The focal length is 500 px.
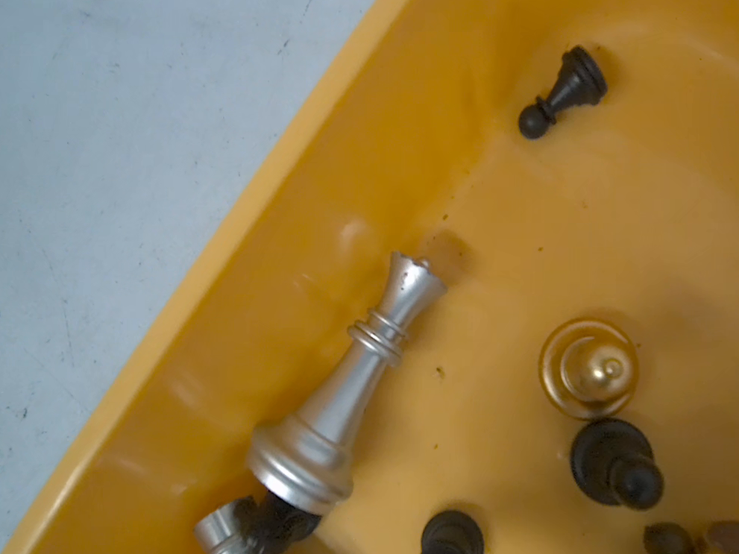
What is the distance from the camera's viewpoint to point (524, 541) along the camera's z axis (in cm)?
12.8

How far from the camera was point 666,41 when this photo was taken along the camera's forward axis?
137 millimetres

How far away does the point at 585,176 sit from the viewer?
0.139 m

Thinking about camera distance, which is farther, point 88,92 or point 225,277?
point 88,92

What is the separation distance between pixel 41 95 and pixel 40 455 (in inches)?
4.69

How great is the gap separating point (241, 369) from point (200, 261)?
0.102 feet

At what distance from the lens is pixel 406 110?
0.376 feet

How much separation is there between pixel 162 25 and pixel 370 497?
0.541 ft

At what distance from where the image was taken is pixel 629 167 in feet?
0.447

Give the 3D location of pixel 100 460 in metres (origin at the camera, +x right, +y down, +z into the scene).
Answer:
(-0.052, 0.034, 0.102)

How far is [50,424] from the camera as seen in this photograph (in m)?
0.181

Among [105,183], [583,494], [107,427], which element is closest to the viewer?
[107,427]

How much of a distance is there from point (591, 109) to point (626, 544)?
0.113 metres

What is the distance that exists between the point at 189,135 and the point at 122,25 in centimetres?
4.8

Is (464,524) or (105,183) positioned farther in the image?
(105,183)

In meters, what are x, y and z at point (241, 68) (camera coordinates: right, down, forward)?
(-0.041, -0.064, 0.182)

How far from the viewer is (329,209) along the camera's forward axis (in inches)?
4.46

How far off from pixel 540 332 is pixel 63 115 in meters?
0.180

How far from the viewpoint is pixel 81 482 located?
10.1cm

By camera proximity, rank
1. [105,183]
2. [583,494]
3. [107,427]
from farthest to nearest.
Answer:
[105,183]
[583,494]
[107,427]

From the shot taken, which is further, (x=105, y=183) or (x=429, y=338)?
(x=105, y=183)

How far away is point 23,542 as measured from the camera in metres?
0.100

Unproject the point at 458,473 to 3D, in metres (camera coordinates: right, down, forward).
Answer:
(0.026, 0.052, 0.136)
